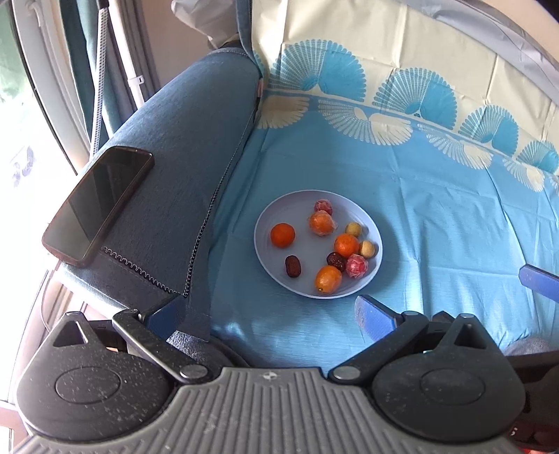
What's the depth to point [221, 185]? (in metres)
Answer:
Point [221, 185] sits about 0.436 metres away.
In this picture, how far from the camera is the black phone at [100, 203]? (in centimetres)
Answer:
About 23.3 centimetres from the camera.
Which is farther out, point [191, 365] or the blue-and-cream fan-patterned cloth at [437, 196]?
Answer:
My answer is the blue-and-cream fan-patterned cloth at [437, 196].
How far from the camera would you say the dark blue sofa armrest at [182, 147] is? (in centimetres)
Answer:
33.0 centimetres or so.
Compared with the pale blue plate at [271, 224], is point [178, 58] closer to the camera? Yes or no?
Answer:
no
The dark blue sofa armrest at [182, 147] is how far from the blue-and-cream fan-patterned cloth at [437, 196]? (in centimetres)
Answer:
Looks like 49.7 centimetres.
